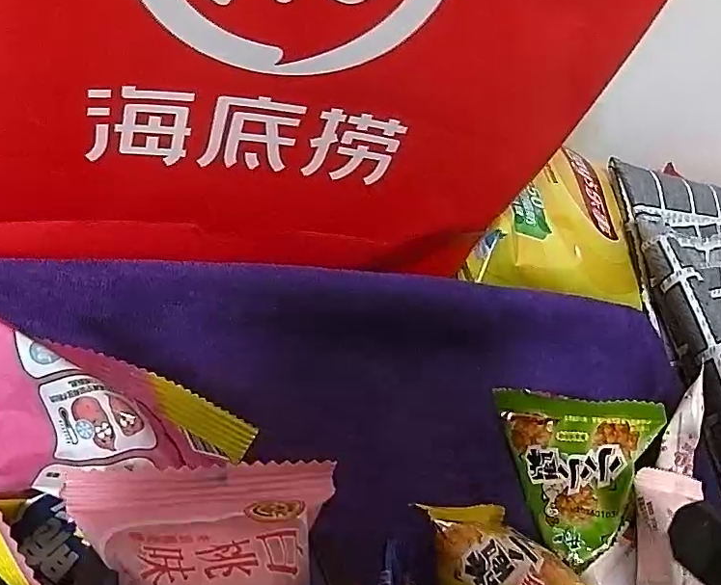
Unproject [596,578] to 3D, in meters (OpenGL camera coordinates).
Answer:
(0.096, -0.101, -0.196)

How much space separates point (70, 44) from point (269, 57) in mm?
52

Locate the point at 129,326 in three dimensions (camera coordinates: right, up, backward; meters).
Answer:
(-0.080, -0.011, -0.195)

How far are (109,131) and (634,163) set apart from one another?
1.337 ft

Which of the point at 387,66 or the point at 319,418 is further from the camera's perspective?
the point at 319,418

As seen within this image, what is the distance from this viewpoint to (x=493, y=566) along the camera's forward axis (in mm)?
161

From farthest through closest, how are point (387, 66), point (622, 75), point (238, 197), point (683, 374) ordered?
point (622, 75), point (683, 374), point (238, 197), point (387, 66)

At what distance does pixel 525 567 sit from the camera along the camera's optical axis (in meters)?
0.163

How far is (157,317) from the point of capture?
19.8cm

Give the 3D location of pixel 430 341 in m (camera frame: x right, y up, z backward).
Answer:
(0.030, -0.020, -0.250)

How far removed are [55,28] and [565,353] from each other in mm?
250

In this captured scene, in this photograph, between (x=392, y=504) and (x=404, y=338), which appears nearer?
(x=392, y=504)

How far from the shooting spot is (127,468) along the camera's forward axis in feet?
0.363

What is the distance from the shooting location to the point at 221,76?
15.2 cm

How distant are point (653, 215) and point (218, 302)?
9.82 inches

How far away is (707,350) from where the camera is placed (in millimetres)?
275

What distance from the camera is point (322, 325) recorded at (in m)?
0.227

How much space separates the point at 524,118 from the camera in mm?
191

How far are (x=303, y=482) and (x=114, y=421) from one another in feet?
0.140

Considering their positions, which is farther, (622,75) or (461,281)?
(622,75)

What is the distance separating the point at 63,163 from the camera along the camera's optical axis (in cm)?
15.7

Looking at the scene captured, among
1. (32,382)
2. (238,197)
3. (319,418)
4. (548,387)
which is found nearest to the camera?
(32,382)

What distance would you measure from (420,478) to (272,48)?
15.9 cm
